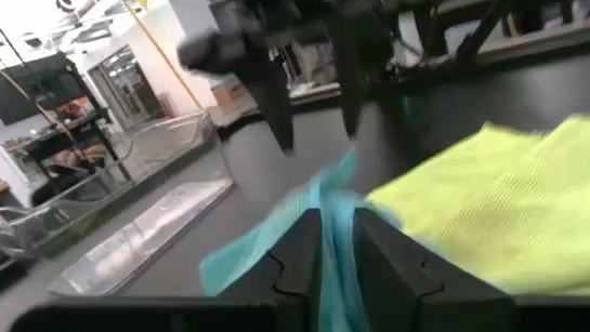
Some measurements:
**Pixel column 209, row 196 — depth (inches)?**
19.7 inches

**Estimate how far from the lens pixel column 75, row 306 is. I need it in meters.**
0.036 meters

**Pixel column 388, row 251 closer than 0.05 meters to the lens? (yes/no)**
no

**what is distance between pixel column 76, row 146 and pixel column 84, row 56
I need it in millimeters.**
1432 millimeters

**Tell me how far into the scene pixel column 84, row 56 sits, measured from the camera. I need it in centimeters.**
394.4 centimeters

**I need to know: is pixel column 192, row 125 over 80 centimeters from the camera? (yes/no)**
no

